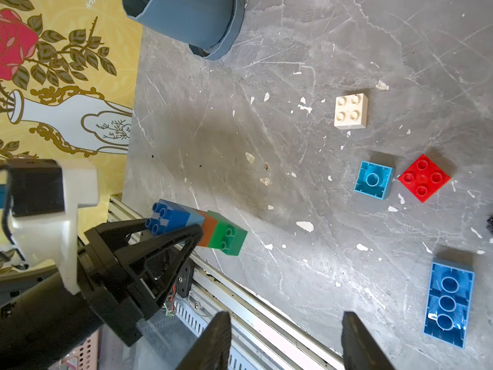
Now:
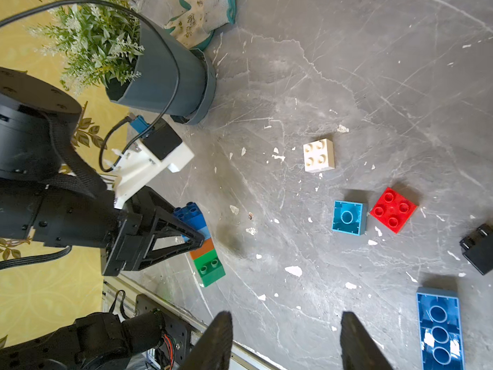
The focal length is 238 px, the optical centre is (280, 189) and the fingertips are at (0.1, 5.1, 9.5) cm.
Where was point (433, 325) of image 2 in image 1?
[441, 295]
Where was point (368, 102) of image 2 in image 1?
[416, 58]
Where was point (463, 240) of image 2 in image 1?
[492, 219]
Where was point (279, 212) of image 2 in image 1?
[297, 166]
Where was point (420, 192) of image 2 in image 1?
[455, 165]
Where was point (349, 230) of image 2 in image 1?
[372, 192]
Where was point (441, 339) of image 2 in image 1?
[447, 308]
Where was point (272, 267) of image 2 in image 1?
[283, 219]
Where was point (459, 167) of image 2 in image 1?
out of view
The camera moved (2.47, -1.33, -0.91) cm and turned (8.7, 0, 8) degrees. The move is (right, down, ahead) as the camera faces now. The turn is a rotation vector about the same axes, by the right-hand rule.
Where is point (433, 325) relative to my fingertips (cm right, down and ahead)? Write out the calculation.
Match in image 1: (441, 295)
Lens distortion: small
Corrected for the turn = (441, 295) rotated by (-8.7, 0, -8) degrees = (470, 315)
Disparity in x = 470 − 433 = 37 px
Pixels from centre = 470 − 280 = 190 px
Depth = (focal length × move right − pixels from centre × move ahead) ÷ disparity = (238 × 2.47 − 190 × (-0.91)) ÷ 37 = (587.86 − (-172.9)) ÷ 37 = 760.76 ÷ 37 = 20.6 cm
Right of the camera ≈ 13.2 cm
Down from the camera ≈ 11.0 cm
From the fingertips = (right, down, depth) − fingertips = (13.2, 11.0, 20.6) − (0.1, 5.1, 9.5) = (13.1, 5.9, 11.1) cm
Is that point where the fingertips would close? no
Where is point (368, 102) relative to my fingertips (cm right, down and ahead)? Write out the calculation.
Match in image 1: (416, 58)
Lens distortion: small, but non-square pixels can throw off triangulation
Depth by eye ≈ 27.5 cm
Right of the camera ≈ 10.1 cm
Down from the camera ≈ -9.4 cm
From the fingertips = (right, down, depth) − fingertips = (10.1, -9.4, 27.5) − (0.1, 5.1, 9.5) = (10.0, -14.5, 18.0) cm
Is that point where the fingertips would close? no
